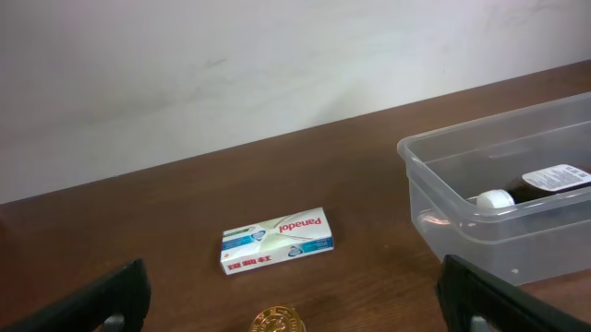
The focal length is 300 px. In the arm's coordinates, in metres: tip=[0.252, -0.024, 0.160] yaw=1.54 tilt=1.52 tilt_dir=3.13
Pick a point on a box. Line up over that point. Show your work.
Box: pixel (276, 242)
Spot straight below the gripper: below the picture
Offset right in the picture ≈ -0.050 m
Offset up in the picture ≈ 0.177 m
Picture right, in the arm's axes = (cos(yaw), sin(yaw)) = (cos(1.54), sin(1.54)) = (0.031, 1.000)
Picture up, in the arm's axes = (-sin(yaw), cos(yaw)) = (-1.000, 0.031)
Move = offset right × picture right + offset up × picture up = -0.050 × (0.031, 1.000) + 0.177 × (-1.000, 0.031) = (-0.179, -0.045) m
New position = tip + move = (0.252, -0.024) + (-0.179, -0.045) = (0.073, -0.069) m
Distance to move = √((-0.179)² + (-0.045)²) = 0.185 m
Lined up already (within 0.02 m)? 0.185 ≥ 0.02, so no
